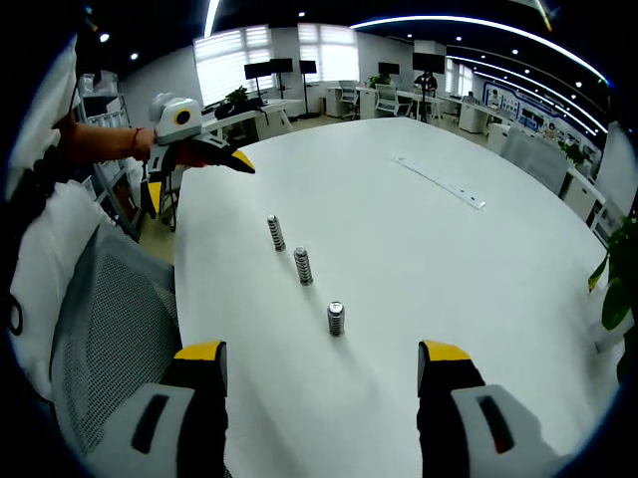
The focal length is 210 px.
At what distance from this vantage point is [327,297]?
254 millimetres

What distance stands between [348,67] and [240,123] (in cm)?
313.4

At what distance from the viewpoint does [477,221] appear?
1.093 feet

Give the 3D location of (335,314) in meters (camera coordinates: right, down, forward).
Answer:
(0.011, 0.060, 0.182)

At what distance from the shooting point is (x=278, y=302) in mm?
253

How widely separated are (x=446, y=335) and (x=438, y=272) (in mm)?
94

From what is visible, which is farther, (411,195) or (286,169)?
(286,169)

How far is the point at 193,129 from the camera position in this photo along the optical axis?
256mm

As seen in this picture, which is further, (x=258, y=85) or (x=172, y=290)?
(x=258, y=85)

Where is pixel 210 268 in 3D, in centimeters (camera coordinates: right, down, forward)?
(-17.8, 3.4, 30.0)

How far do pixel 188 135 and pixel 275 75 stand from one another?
15.575ft

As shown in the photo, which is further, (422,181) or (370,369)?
(422,181)

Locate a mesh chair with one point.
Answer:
(110, 328)

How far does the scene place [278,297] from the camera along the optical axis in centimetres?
25.9

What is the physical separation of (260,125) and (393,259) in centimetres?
303.2

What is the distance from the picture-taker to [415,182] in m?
0.44

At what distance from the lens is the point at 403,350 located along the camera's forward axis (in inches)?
7.76

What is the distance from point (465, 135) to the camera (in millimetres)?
3392
